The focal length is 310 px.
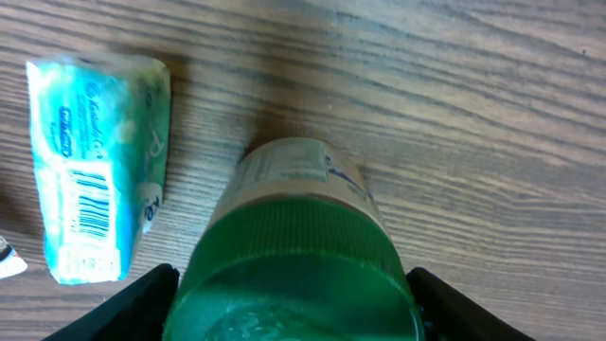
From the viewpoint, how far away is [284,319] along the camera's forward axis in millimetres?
70

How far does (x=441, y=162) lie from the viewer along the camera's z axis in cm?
14.7

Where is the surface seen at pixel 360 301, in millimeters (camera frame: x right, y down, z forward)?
(14, 31, 71)

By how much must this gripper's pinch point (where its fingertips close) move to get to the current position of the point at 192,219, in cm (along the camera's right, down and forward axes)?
(-5.5, -0.9, 6.4)

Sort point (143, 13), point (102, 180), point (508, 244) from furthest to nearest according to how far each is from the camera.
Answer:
point (508, 244) → point (143, 13) → point (102, 180)

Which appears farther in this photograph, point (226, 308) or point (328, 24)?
point (328, 24)

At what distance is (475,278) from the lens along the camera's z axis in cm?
17.4

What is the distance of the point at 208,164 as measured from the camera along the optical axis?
5.80 inches

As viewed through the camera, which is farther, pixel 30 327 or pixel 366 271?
pixel 30 327

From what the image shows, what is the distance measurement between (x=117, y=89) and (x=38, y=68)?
0.063 feet

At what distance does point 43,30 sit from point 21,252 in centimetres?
12.0

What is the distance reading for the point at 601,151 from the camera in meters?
0.145

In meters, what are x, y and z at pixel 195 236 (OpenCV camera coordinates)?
(-0.056, 0.036, 0.163)

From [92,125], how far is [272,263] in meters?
0.067

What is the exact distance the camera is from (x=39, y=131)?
0.288 feet

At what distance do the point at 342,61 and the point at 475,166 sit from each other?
3.25 inches

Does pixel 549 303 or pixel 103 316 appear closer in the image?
pixel 103 316

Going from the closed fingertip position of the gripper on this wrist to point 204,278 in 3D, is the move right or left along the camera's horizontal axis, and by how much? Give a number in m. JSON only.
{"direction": "left", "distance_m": 0.021}

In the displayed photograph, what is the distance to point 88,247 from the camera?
103mm

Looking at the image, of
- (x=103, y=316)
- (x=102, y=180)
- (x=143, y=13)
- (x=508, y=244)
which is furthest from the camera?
(x=508, y=244)

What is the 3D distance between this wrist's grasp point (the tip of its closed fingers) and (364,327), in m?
0.027

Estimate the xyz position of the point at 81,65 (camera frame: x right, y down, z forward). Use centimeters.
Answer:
(-6.1, -2.9, 8.5)

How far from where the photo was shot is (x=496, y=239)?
164 millimetres

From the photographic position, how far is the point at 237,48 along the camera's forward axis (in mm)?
128

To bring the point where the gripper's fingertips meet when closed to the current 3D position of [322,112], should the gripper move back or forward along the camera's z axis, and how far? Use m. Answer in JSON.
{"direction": "forward", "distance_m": 0.043}

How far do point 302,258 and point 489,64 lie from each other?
0.120 metres

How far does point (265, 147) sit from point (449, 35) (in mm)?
90
